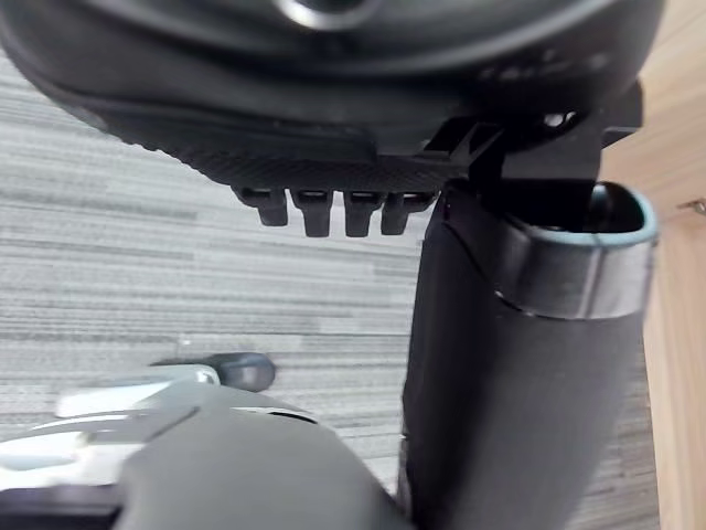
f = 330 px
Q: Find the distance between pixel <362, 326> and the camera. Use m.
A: Pixel <362, 326> has a depth from the camera of 0.638 m.
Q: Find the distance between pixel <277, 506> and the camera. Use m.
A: Pixel <277, 506> has a depth from the camera of 0.065 m.
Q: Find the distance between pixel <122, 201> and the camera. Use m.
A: Pixel <122, 201> has a depth from the camera of 0.542 m.
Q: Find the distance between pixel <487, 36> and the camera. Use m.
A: Pixel <487, 36> has a depth from the camera of 0.039 m.
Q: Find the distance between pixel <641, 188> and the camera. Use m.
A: Pixel <641, 188> has a depth from the camera of 0.747 m.
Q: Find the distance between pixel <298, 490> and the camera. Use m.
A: Pixel <298, 490> has a depth from the camera of 0.071 m.
